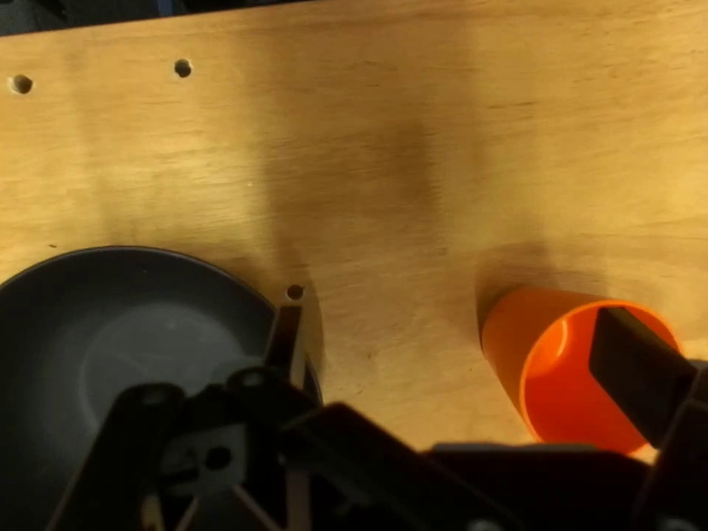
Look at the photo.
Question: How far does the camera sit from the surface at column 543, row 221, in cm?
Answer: Approximately 31.5 centimetres.

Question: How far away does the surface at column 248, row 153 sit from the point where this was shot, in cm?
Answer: About 29.3 centimetres.

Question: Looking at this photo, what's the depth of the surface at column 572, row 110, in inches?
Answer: Roughly 12.1 inches from the viewpoint.

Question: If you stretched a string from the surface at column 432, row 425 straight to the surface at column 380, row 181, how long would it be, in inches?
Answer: Close to 5.9 inches.

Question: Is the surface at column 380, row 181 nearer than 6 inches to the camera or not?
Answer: No.

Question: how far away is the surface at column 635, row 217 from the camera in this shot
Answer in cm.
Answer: It's about 32.0 centimetres away.

